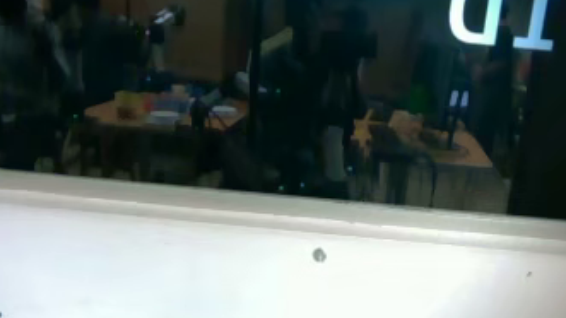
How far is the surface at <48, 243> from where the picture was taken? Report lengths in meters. 0.768 meters.
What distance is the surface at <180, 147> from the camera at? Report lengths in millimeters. 791 millimeters.
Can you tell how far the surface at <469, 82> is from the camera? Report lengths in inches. 27.8 inches.
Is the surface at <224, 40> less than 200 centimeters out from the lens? Yes.
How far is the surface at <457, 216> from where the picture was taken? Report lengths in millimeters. 741 millimeters.
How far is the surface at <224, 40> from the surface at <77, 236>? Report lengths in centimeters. 32.8 centimeters.
